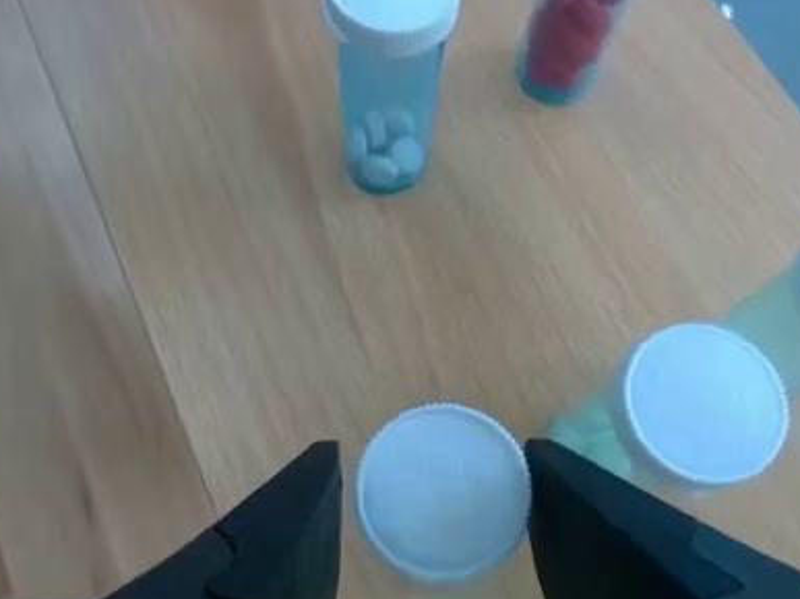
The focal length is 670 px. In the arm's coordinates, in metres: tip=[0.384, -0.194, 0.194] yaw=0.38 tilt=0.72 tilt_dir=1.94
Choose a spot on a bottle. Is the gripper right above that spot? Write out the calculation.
Bottle: at (445, 490)
Where the gripper would land: (444, 465)
Offset right in the picture: about -0.002 m
Offset up in the picture: about -0.007 m
Picture right, in the arm's axes = (cos(yaw), sin(yaw)) = (cos(0.38), sin(0.38)) = (0.929, 0.371)
Picture up, in the arm's axes = (-sin(yaw), cos(yaw)) = (-0.371, 0.929)
Move = offset right * picture right + offset up * picture up = -0.002 * (0.929, 0.371) + (-0.007) * (-0.371, 0.929) = (0.001, -0.007) m
New position = tip + move = (0.384, -0.194) + (0.001, -0.007) = (0.385, -0.201) m
Length of the move = sqrt(0.001^2 + (-0.007)^2) = 0.007 m
Lined up (within 0.02 m)? 0.007 < 0.02, so yes
